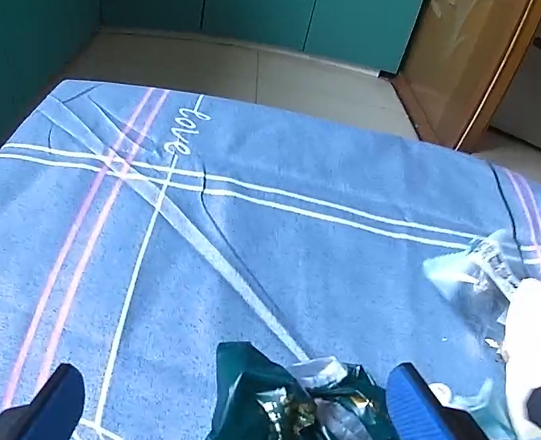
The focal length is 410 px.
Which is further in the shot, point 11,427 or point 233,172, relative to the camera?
point 233,172

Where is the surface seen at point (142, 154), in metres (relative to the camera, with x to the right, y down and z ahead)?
(-0.090, -0.048, 0.280)

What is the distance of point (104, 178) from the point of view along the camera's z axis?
0.842 feet

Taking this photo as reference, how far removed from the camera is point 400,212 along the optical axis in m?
0.298

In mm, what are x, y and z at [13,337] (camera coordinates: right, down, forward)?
(-128, 57, 169)

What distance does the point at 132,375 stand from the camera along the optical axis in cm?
17.4

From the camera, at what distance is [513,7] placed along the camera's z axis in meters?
0.906

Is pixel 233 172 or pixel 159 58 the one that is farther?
pixel 159 58

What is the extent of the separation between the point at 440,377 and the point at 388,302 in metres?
0.056

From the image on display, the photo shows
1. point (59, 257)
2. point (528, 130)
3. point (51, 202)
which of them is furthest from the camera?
point (528, 130)

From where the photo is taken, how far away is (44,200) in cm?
23.3

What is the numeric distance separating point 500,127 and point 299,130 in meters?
1.685

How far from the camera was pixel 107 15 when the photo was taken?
4.733 ft

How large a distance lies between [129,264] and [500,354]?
23.8cm

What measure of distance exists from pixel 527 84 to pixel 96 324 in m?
1.873

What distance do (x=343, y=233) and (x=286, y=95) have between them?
120.6 cm

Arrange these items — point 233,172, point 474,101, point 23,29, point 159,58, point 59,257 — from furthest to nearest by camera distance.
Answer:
point 159,58 > point 474,101 > point 23,29 > point 233,172 > point 59,257

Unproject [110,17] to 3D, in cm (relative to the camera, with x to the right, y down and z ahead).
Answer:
(-63.4, -85.1, 145.1)

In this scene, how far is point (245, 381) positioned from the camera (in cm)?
13.7

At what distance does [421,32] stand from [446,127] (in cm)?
49.8

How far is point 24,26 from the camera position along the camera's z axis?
0.875 metres

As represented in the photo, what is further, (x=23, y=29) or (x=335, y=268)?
(x=23, y=29)

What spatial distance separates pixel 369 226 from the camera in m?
0.280
